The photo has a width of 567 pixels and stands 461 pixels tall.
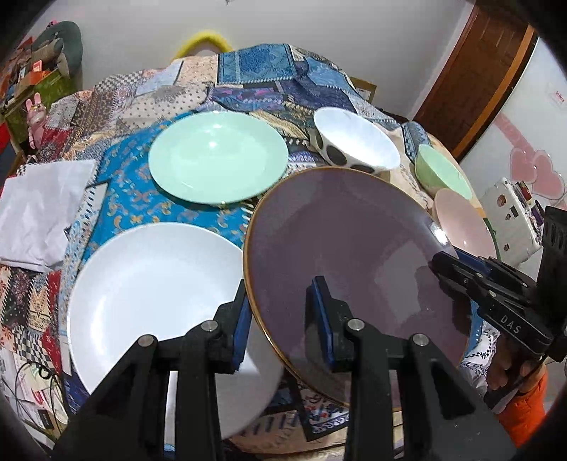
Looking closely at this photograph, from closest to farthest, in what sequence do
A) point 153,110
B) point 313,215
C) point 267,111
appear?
point 313,215, point 267,111, point 153,110

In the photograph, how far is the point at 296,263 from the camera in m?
0.132

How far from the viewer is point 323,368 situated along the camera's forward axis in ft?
0.307

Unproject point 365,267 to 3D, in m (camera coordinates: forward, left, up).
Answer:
(0.155, -0.062, -0.029)

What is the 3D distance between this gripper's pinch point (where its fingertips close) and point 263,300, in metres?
0.026

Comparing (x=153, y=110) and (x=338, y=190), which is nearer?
(x=338, y=190)

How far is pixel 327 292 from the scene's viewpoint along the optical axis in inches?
4.08

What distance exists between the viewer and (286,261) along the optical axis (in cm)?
12.9

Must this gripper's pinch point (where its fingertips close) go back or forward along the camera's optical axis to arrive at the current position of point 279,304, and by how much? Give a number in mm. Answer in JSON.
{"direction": "back", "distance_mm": 20}

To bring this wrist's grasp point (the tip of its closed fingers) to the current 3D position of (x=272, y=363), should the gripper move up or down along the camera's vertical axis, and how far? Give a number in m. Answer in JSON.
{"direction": "down", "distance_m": 0.069}

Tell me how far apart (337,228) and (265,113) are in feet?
0.863

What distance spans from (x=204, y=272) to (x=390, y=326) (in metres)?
0.158

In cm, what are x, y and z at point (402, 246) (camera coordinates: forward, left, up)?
(17.6, -10.6, -1.6)

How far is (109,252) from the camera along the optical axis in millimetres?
152

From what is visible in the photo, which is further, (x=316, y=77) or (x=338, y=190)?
(x=316, y=77)

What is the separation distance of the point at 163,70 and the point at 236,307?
826 mm

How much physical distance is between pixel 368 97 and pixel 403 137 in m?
1.266

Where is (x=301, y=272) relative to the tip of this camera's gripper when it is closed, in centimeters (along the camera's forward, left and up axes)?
(0.0, -1.1, 0.9)

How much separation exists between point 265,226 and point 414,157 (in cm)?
42.4

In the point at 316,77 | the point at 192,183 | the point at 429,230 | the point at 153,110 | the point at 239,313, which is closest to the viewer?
the point at 239,313

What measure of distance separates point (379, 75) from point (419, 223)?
200.7 centimetres

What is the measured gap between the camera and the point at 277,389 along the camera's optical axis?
0.139 m

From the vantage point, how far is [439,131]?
160.2cm

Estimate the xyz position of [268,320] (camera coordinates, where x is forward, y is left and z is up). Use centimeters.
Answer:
(10.1, 0.8, -4.5)

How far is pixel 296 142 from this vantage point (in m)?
0.302

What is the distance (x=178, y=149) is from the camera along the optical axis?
0.258 metres

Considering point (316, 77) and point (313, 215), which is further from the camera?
point (316, 77)
